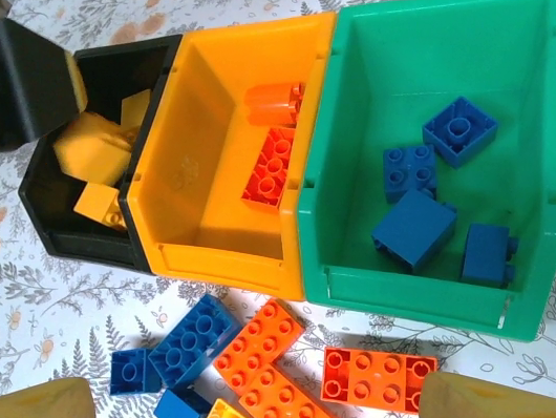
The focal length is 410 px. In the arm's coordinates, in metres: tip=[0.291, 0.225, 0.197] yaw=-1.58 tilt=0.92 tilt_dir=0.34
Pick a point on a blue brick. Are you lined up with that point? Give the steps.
Blue brick: at (462, 130)
Going straight down, the gripper lands at: (374, 404)
Error right in the picture ~ 0.078 m
Error up in the picture ~ 0.162 m
Picture right, in the arm's axes = (cos(yaw), sin(yaw)) = (cos(-1.58), sin(-1.58)) = (-0.009, -1.000)
Picture up, in the arm's axes = (-sin(yaw), cos(yaw)) = (1.000, -0.009)
Move = error right * picture right + error up * picture up = 0.078 * (-0.009, -1.000) + 0.162 * (1.000, -0.009) = (0.161, -0.079) m
Target = tip + move = (0.291, 0.225) + (0.161, -0.079) = (0.452, 0.146) m
Distance to move = sqrt(0.161**2 + (-0.079)**2) = 0.179 m
Lined up (within 0.02 m)? 0.179 >= 0.02, so no
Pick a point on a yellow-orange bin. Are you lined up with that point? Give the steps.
Yellow-orange bin: at (200, 233)
Going straight down, the gripper lands at: (374, 404)
Error right in the picture ~ -0.122 m
Error up in the picture ~ 0.133 m
Picture right, in the arm's axes = (cos(yaw), sin(yaw)) = (cos(-1.58), sin(-1.58)) = (-0.009, -1.000)
Picture up, in the arm's axes = (-sin(yaw), cos(yaw)) = (1.000, -0.009)
Move = error right * picture right + error up * picture up = -0.122 * (-0.009, -1.000) + 0.133 * (1.000, -0.009) = (0.134, 0.121) m
Target = tip + move = (0.291, 0.225) + (0.134, 0.121) = (0.425, 0.346) m
Distance to move = sqrt(0.134**2 + 0.121**2) = 0.181 m
Lined up (within 0.02 m)? 0.181 >= 0.02, so no
